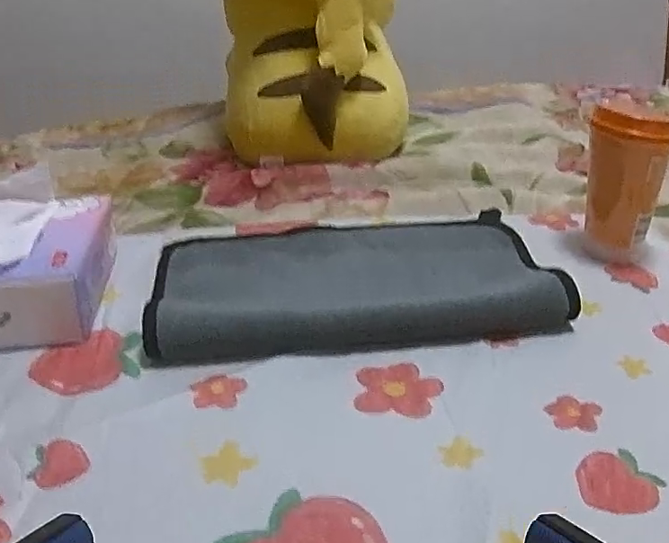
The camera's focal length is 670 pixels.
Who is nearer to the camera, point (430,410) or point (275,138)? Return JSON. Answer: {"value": "point (430,410)"}
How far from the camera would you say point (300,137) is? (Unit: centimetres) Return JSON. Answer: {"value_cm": 77.5}
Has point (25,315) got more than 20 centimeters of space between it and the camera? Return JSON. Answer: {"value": true}
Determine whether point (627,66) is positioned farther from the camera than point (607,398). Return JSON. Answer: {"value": true}
